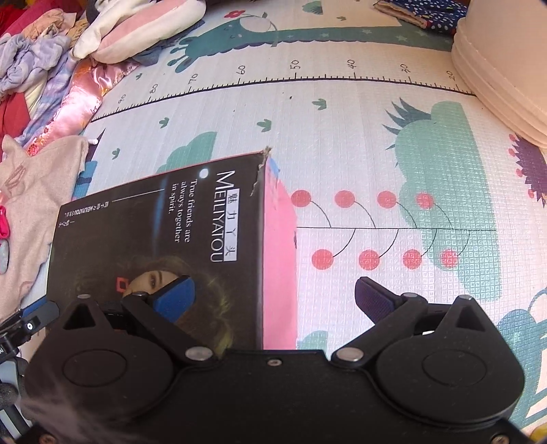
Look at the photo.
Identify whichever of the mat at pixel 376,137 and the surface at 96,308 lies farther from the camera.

mat at pixel 376,137

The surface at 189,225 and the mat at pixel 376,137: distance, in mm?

277

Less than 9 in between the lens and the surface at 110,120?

No.

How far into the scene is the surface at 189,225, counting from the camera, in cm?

15.2

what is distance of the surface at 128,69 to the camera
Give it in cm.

50.4

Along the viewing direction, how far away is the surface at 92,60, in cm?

45.6

